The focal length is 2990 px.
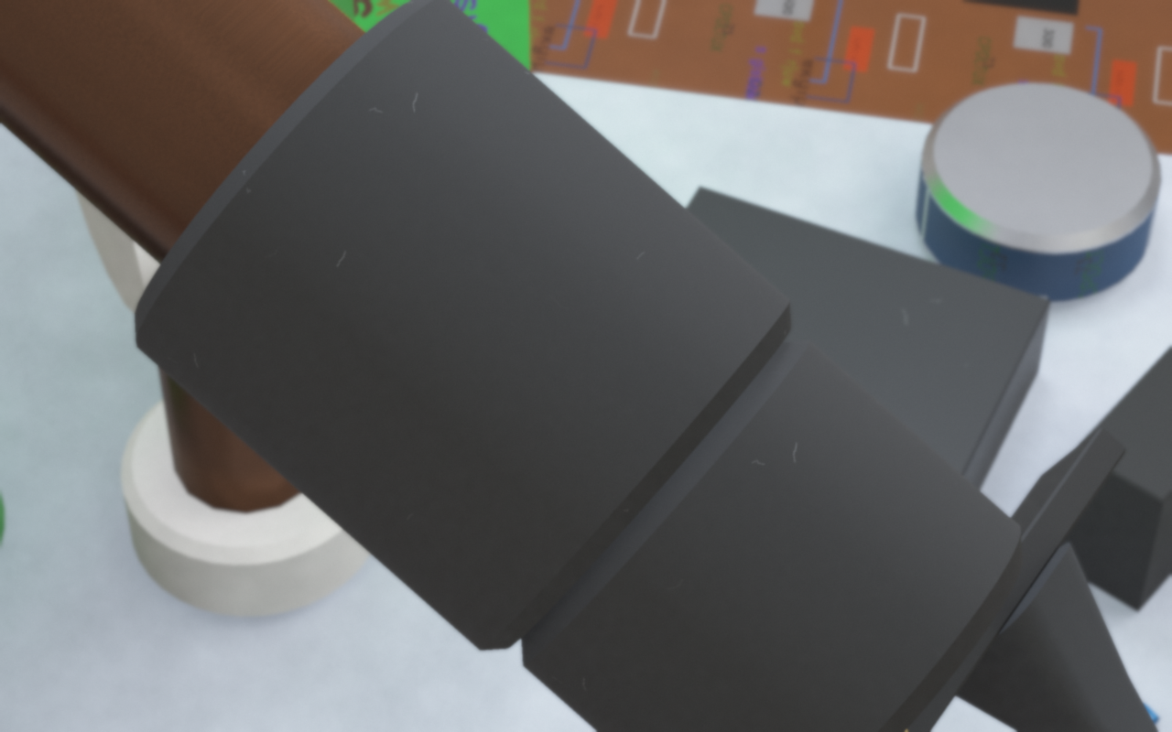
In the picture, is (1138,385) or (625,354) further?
(1138,385)

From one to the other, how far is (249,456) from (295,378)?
0.498m

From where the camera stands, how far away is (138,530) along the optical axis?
959 mm

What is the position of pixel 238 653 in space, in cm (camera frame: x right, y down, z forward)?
(-11.1, 9.2, 95.8)

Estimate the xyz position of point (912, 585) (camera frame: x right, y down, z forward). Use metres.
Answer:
(0.048, 0.032, 0.436)

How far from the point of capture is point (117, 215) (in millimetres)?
459

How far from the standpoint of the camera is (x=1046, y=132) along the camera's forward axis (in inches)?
42.06

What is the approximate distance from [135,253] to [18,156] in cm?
28.8

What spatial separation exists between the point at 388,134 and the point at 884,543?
94mm

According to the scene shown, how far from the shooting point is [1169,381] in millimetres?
959

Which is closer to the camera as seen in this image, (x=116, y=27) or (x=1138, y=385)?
(x=116, y=27)

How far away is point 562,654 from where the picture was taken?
1.464 ft

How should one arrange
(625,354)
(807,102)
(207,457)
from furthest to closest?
(807,102) > (207,457) > (625,354)

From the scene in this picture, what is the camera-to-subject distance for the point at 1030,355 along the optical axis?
39.67 inches

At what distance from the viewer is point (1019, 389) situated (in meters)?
1.009

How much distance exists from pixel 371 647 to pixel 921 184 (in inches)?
10.45

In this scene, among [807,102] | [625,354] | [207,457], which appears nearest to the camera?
[625,354]

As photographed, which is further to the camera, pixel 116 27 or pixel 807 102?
pixel 807 102

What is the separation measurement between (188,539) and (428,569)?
0.509m

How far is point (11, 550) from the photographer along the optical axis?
986mm

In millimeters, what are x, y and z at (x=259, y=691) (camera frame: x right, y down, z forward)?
(-103, 103, 948)

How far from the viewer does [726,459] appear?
435 mm

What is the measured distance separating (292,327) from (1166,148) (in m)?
1.883
